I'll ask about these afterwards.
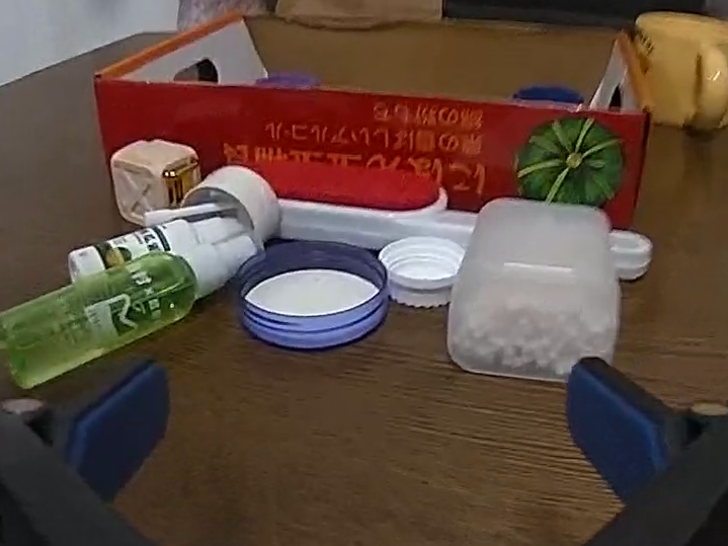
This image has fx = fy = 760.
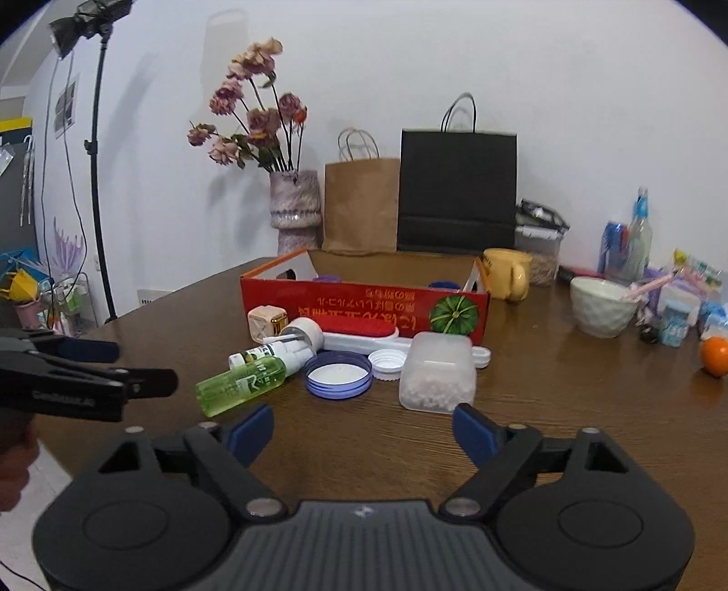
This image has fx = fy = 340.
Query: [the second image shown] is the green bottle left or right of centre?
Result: left
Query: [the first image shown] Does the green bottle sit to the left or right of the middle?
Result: left
